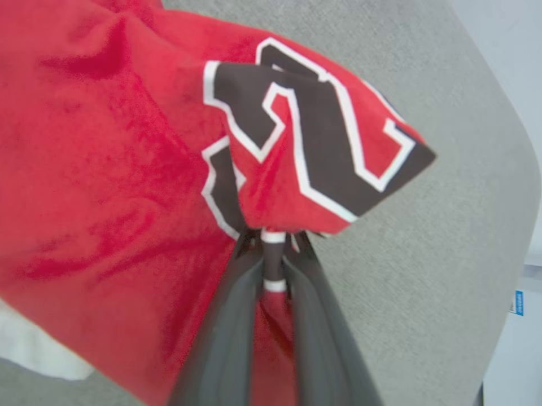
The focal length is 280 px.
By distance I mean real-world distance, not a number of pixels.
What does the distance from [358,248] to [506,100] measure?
0.302 metres

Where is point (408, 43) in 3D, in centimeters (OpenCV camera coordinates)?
(11.6, -13.5, 22.9)

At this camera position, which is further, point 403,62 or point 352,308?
point 403,62

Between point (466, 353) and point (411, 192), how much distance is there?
0.592 ft

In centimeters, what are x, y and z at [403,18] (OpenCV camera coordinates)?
(11.3, -15.7, 23.0)

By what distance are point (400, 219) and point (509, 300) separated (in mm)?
224

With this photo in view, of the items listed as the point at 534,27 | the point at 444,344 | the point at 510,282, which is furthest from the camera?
the point at 534,27

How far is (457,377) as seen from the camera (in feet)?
0.856

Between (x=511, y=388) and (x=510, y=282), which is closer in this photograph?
(x=510, y=282)

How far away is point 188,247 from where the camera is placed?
0.130 metres

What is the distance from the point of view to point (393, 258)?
8.38 inches

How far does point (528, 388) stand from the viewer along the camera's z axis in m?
0.718

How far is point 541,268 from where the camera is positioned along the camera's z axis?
31.88 inches

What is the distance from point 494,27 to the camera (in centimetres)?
41.7

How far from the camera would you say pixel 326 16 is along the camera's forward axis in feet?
0.616

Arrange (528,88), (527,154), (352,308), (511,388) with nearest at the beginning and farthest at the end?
1. (352,308)
2. (527,154)
3. (528,88)
4. (511,388)

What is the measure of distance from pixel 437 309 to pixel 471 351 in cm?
8.5

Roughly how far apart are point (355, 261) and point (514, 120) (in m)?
0.316

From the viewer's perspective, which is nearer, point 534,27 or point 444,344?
point 444,344

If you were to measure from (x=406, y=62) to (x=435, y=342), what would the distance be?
0.241m

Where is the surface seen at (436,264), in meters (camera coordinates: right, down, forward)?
(0.142, 0.053, 0.237)

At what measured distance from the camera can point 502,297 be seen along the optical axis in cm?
30.0

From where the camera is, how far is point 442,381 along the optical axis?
249 mm
